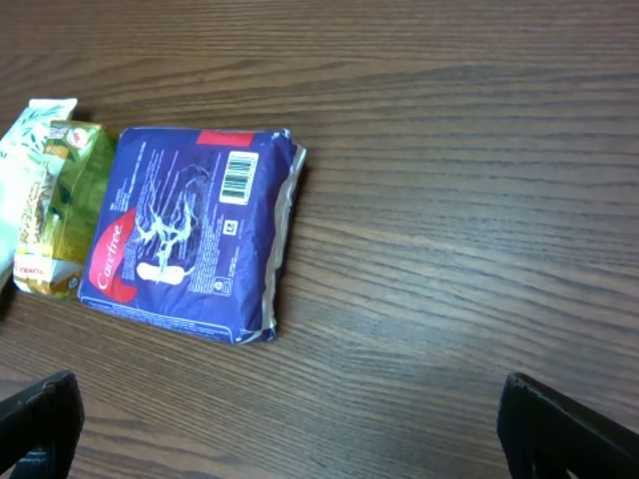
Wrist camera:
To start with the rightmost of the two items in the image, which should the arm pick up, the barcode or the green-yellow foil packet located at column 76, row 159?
The barcode
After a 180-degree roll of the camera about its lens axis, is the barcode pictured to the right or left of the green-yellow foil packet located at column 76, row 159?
Left
